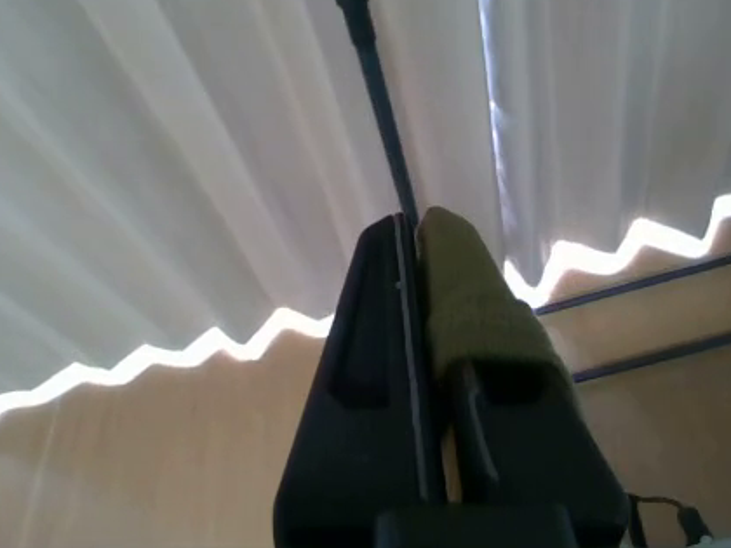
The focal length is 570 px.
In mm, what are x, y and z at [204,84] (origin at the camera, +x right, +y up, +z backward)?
(-236, 281, -835)

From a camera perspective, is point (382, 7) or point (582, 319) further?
point (582, 319)

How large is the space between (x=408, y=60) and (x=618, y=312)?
694 millimetres

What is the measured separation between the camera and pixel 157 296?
1237 millimetres

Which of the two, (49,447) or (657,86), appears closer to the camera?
(657,86)

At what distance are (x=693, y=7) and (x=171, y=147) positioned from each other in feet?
2.834

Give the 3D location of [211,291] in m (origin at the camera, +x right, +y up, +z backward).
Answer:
(-0.330, -0.037, -1.238)

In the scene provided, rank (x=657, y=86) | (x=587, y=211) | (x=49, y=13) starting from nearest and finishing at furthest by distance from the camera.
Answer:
(x=49, y=13) < (x=657, y=86) < (x=587, y=211)

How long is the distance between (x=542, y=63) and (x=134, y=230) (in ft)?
2.547

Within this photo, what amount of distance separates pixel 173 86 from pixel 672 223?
1.028 m

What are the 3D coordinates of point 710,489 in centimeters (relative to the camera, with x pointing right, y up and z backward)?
(58.3, -36.4, -94.6)

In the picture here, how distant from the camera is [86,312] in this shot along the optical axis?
1262 millimetres

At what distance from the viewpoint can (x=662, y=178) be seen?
111.2 centimetres

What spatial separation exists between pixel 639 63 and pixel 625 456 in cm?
67.3

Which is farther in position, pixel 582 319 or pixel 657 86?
pixel 582 319

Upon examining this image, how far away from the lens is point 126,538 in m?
1.204

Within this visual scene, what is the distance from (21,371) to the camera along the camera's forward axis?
1.430 meters

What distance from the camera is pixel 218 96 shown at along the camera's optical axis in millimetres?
862

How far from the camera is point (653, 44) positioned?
0.869m

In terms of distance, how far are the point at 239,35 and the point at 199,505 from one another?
929 mm

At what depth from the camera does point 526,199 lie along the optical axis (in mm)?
1059

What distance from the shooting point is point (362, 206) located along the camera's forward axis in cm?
105.0

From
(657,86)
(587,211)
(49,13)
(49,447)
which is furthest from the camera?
(49,447)
